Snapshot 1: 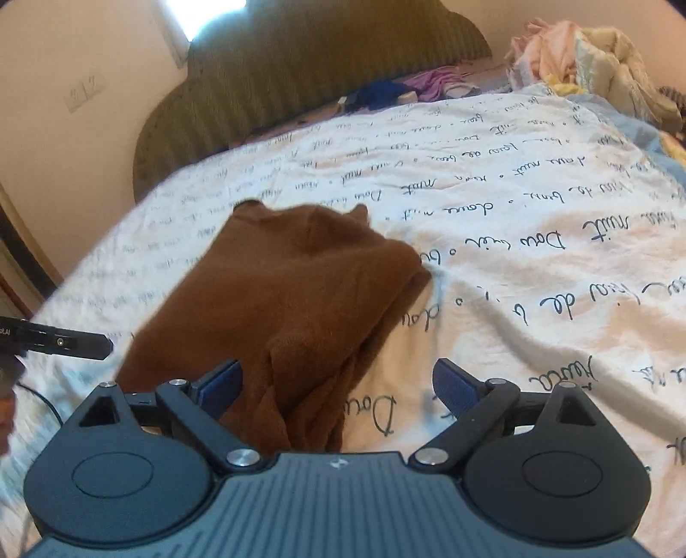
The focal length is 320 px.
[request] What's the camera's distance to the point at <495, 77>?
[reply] About 1010 millimeters
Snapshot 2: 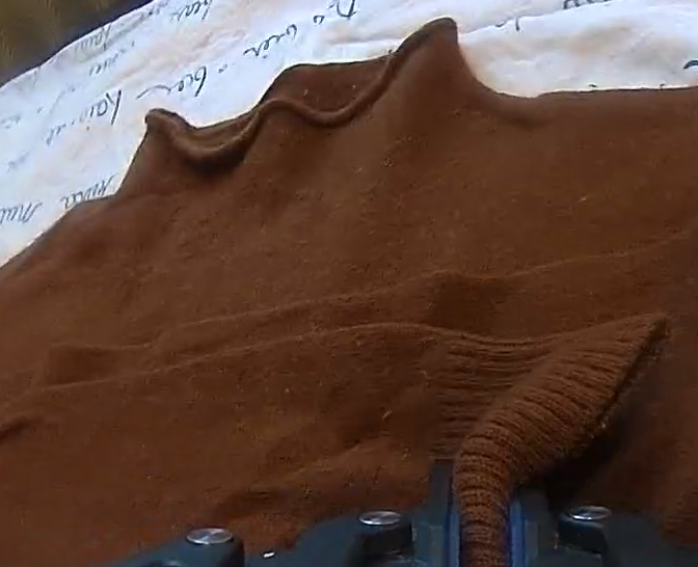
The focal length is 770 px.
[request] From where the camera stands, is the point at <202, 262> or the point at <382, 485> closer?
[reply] The point at <382, 485>
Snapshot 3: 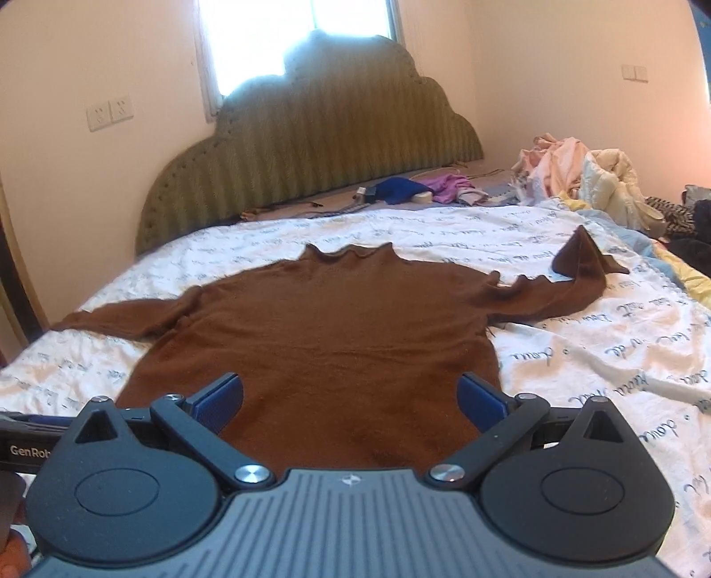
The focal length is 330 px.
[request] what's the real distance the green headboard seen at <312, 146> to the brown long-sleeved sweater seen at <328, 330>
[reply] About 1146 millimeters
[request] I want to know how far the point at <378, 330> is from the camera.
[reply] About 386 millimeters
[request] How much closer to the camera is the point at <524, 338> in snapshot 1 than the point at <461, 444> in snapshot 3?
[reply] 67 millimeters
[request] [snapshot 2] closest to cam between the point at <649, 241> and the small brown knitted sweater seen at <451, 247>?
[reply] The point at <649, 241>
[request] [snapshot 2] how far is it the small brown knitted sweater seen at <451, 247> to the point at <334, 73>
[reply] About 125 millimeters
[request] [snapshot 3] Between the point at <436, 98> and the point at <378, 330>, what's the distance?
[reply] About 1840 millimeters
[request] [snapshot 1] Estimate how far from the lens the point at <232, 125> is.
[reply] About 1084 millimeters
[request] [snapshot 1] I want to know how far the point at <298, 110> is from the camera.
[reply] About 1184 millimeters
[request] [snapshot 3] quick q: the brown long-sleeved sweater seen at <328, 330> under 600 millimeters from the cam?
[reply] Yep
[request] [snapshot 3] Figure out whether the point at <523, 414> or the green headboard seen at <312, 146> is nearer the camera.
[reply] The point at <523, 414>
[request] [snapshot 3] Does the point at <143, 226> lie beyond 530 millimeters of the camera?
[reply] Yep
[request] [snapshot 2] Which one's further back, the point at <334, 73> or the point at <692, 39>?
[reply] The point at <334, 73>
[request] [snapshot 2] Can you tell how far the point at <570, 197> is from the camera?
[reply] About 206 millimeters
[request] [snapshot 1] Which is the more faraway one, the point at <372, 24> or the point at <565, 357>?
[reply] The point at <372, 24>
